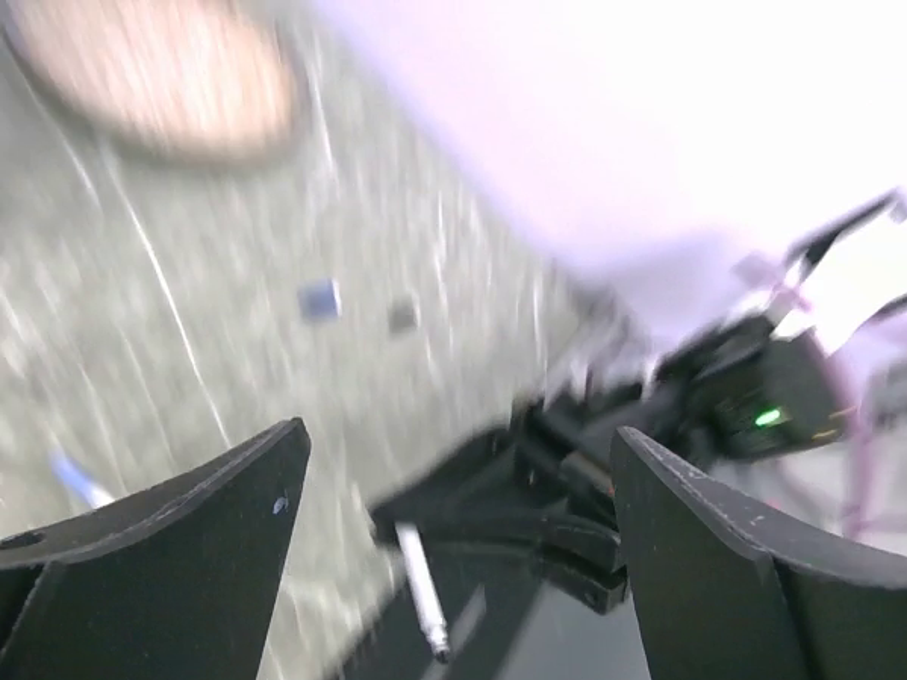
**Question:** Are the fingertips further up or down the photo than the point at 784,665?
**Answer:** Up.

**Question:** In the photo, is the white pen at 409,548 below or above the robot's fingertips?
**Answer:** Below.

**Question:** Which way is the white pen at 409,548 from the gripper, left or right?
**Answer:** Left.

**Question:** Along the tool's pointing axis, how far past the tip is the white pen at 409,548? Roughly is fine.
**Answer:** 3 cm.

